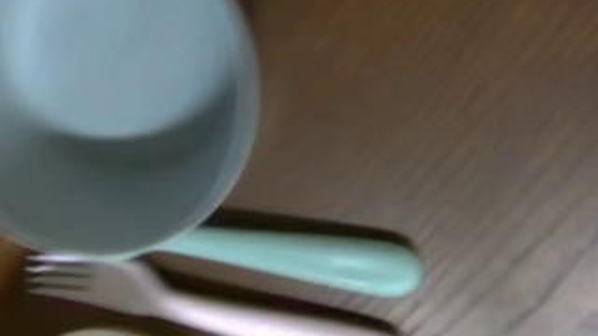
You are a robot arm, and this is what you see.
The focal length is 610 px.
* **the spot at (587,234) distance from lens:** 22.6 centimetres
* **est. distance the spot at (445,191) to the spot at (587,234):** 5.3 centimetres
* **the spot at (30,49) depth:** 23.2 centimetres
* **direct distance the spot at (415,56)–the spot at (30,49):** 14.7 centimetres
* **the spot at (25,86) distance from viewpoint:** 23.6 centimetres
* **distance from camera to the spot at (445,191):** 22.8 centimetres
